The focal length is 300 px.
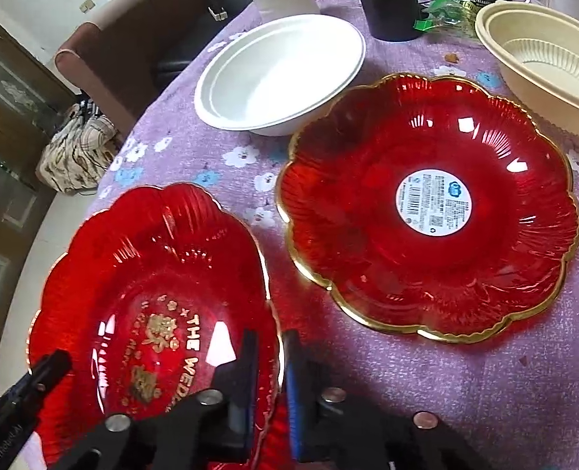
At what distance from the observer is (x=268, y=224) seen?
18.1 cm

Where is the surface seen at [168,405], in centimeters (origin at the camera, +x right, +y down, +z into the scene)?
(-6.8, 9.7, 14.2)

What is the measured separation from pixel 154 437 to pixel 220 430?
1.8cm

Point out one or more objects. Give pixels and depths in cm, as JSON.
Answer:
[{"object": "stickered plate", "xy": [431, 208], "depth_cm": 15.2}]

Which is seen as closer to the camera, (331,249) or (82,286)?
(331,249)

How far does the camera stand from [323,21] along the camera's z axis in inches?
7.69

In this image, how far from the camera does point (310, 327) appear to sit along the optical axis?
0.14 metres

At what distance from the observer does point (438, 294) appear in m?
0.12

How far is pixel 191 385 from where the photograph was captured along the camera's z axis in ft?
0.47

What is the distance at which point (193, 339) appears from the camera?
0.522 feet

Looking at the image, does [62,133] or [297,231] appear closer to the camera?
[297,231]

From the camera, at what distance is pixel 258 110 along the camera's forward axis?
0.23 metres

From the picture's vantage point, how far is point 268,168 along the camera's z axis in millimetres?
205

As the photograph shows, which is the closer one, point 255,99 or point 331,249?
point 331,249

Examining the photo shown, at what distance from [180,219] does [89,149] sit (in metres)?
1.52

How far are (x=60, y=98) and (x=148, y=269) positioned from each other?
3.43m

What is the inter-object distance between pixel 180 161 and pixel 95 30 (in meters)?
1.15

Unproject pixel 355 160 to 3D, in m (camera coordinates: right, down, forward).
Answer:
(0.041, -0.046, 0.179)
